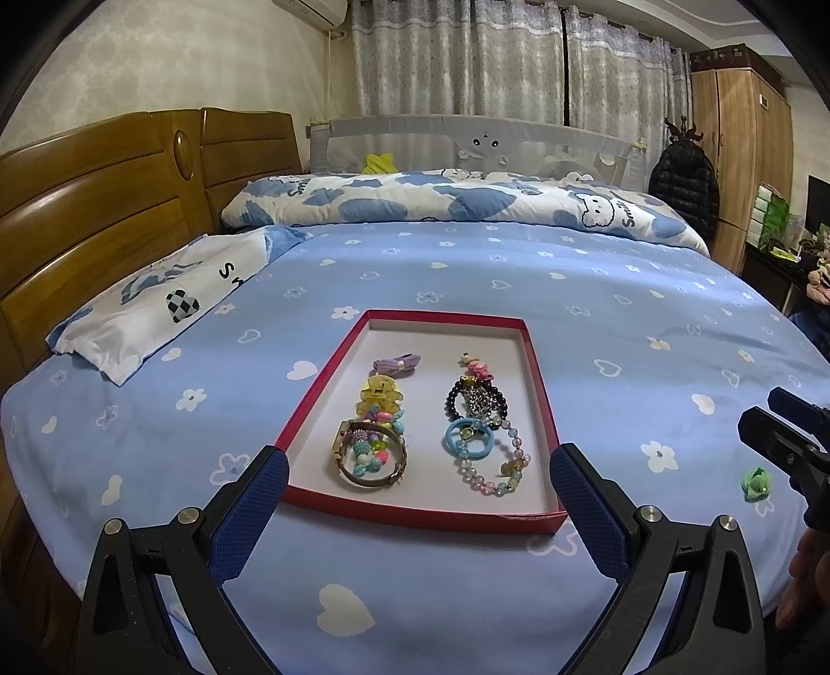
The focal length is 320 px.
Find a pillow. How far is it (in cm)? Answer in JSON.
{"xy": [155, 306], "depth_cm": 41.3}
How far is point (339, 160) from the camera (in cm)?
152.5
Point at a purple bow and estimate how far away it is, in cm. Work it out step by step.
Position in the image: (395, 363)
Edge pixels: (375, 370), (420, 361)
Size in pixels = √((420 − 375)² + (370 − 361)²) = 46 px
Real size ≈ 5.0 cm
Distance = focal length × real size / size in pixels = 320 × 5.0 / 46 = 34.8 cm
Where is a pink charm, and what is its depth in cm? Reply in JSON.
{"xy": [477, 368], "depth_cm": 33.6}
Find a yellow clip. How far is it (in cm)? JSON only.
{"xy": [377, 393], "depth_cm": 28.0}
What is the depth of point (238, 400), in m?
0.30
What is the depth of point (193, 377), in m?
0.34
